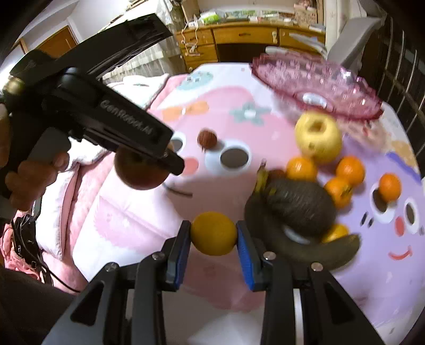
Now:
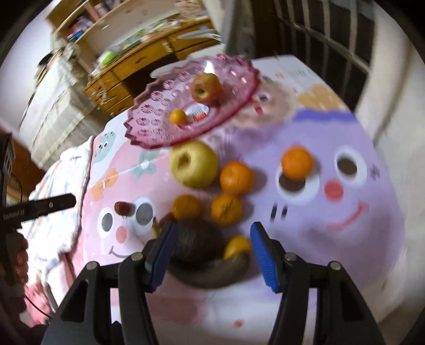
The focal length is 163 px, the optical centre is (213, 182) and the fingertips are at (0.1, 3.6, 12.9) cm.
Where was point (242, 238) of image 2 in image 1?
[342, 228]
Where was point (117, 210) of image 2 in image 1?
[202, 138]
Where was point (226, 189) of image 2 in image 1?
[344, 175]
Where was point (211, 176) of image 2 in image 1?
[335, 156]
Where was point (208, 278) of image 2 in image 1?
[311, 254]
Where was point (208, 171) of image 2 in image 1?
[335, 149]
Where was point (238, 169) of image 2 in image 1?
[357, 165]
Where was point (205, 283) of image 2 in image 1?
[304, 260]
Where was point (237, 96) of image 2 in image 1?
[354, 110]
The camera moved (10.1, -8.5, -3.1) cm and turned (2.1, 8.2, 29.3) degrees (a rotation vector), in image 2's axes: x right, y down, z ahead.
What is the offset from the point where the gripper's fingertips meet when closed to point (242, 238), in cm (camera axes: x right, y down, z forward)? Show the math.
Match in image 1: (342, 228)
Lens distortion: too large to triangulate
Estimated depth ≈ 18.3 cm
Right of the camera ≈ 3.4 cm
Down from the camera ≈ 6.6 cm
From the fingertips = (right, down, depth) - fingertips = (3.4, 6.6, 18.3) - (0.1, 3.6, 12.9) = (3.3, 3.0, 5.4) cm
Between the fingers? no
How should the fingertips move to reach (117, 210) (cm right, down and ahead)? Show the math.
Match in image 1: (202, 138)
Lens distortion: too large to triangulate
Estimated depth ≈ 25.6 cm
Right of the camera ≈ -17.3 cm
Down from the camera ≈ 5.1 cm
From the fingertips = (right, down, depth) - fingertips = (-17.3, 5.1, 25.6) - (0.1, 3.6, 12.9) = (-17.4, 1.5, 12.7) cm
Between the fingers? no
